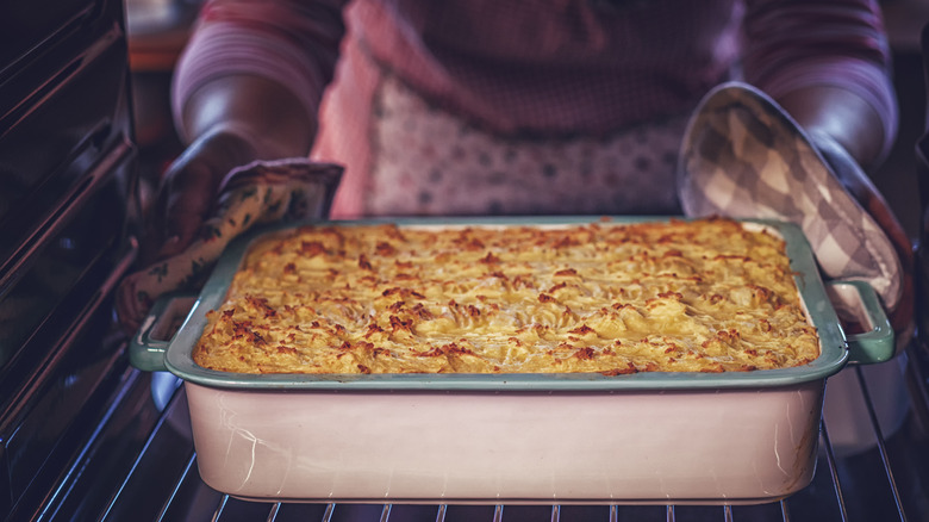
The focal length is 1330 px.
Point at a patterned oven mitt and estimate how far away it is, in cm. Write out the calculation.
Location: (792, 190)
Edge pixels: (694, 113), (911, 285)
Span in pixels = sqrt((911 - 694)^2 + (285 - 113)^2) = 277 px
Physical span ≈ 16.5 cm
Distance = focal length * physical span / span in pixels = 1330 * 16.5 / 277 = 79.2 cm
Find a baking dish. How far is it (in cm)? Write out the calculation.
Location: (511, 420)
Edge pixels: (136, 366), (892, 354)
Span in pixels = sqrt((892 - 136)^2 + (366 - 354)^2) = 756 px
Physical span ≈ 35.5 cm
Distance = focal length * physical span / span in pixels = 1330 * 35.5 / 756 = 62.5 cm
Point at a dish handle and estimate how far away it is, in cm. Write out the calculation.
Location: (862, 321)
Edge pixels: (842, 280), (881, 361)
Span in pixels = sqrt((881 - 842)^2 + (361 - 280)^2) = 90 px
Physical span ≈ 4.7 cm
Distance = focal length * physical span / span in pixels = 1330 * 4.7 / 90 = 69.5 cm
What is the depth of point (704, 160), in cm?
85.7
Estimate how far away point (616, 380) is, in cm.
60.7
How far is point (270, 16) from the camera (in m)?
1.05
